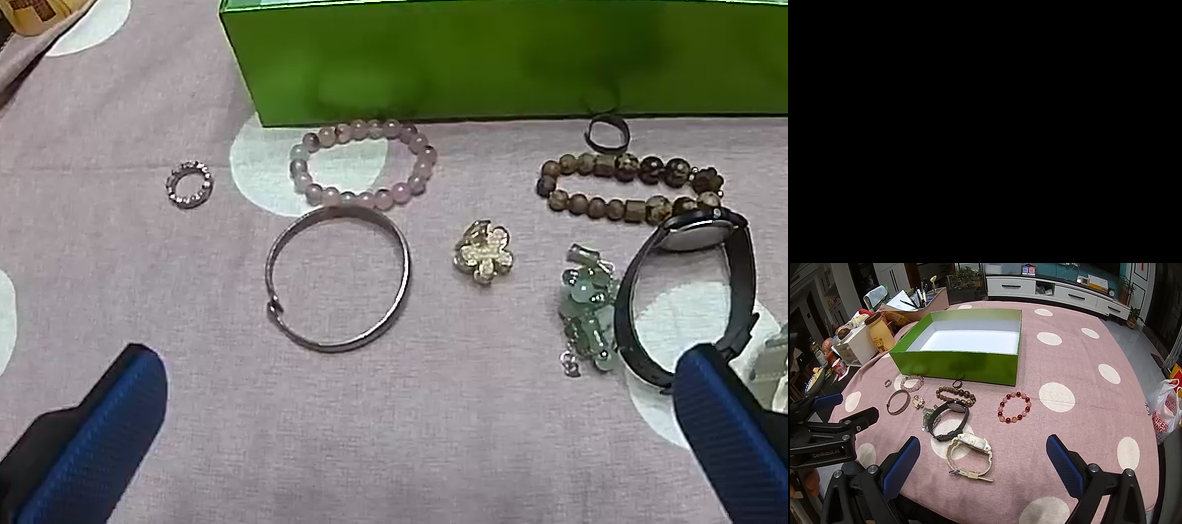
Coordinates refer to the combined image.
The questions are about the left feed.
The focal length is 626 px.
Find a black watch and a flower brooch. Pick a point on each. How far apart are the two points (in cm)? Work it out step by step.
Black watch: at (689, 289), depth ~ 23.2 cm
Flower brooch: at (483, 251), depth ~ 23.4 cm
Gap in the image plane ~ 8.6 cm
Depth gap = 23.4 - 23.2 = 0.2 cm
Distance = sqrt(gap in the image plane**2 + depth gap**2) = sqrt(8.6**2 + 0.2**2) = 8.6 cm
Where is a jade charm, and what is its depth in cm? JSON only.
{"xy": [588, 304], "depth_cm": 21.4}
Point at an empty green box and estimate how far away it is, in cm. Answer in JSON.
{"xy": [542, 61], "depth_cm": 25.1}
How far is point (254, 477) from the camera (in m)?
0.198
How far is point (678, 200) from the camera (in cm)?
24.7
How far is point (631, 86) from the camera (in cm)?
26.2
